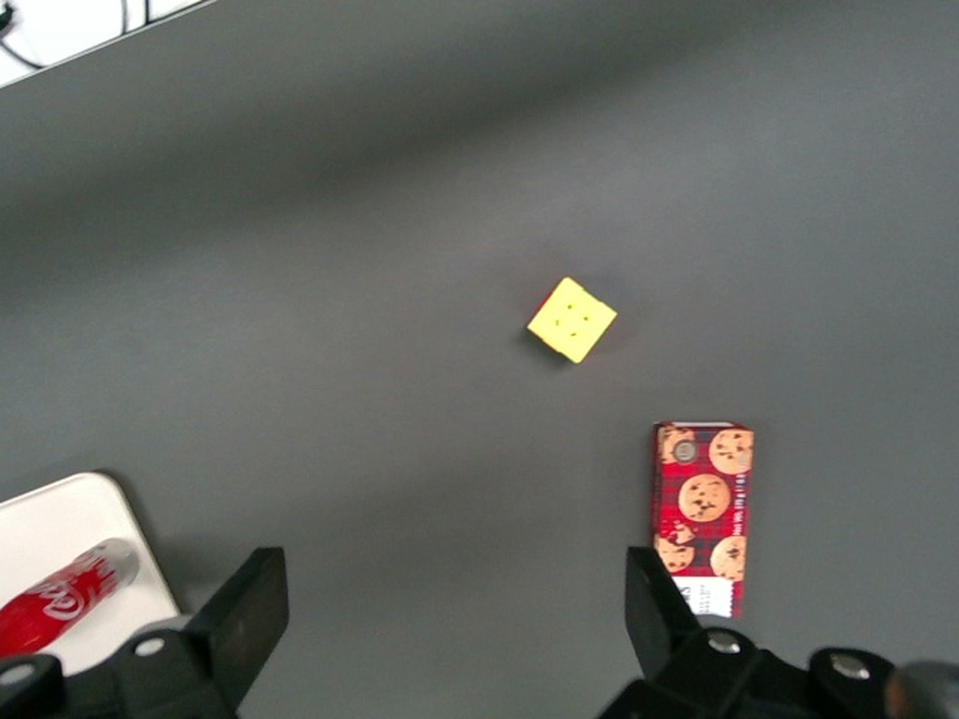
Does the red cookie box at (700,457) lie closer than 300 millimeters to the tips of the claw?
nope

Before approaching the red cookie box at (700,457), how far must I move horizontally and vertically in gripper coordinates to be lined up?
right 209 millimeters; down 88 millimeters

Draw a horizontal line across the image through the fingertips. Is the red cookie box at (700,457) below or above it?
above

